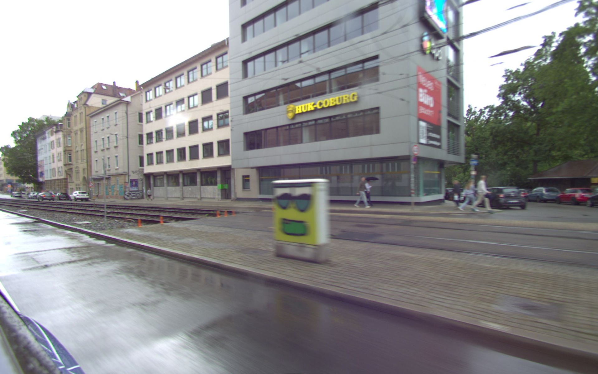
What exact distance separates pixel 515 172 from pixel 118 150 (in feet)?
196

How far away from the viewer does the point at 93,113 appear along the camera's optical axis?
54636 millimetres

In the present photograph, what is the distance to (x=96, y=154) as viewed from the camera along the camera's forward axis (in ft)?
180

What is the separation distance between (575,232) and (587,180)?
96.3 feet

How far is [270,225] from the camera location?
9.92 metres

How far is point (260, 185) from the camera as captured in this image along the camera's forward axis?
30134 mm

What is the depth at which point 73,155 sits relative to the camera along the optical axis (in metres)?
64.1

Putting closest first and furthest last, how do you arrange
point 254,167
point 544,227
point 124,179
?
point 544,227 < point 254,167 < point 124,179

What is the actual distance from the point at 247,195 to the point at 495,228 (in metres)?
24.6

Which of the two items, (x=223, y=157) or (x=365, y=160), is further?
(x=223, y=157)

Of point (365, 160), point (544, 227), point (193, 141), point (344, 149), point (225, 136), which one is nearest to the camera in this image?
point (544, 227)

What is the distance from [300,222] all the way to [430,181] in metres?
14.6

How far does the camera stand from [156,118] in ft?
145

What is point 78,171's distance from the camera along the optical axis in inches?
2480

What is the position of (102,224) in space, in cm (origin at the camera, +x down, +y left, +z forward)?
(140, 715, 1157)

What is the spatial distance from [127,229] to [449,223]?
10318mm

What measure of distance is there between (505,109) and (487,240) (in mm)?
47251

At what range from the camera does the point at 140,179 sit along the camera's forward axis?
4907cm

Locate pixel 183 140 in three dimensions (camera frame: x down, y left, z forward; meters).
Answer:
(-5.52, 13.95, 39.13)

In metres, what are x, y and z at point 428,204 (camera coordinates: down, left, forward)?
(1.14, -8.31, 19.28)

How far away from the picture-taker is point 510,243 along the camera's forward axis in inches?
248

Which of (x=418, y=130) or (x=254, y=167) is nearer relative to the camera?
(x=418, y=130)

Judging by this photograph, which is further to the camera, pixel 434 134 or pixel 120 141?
pixel 120 141
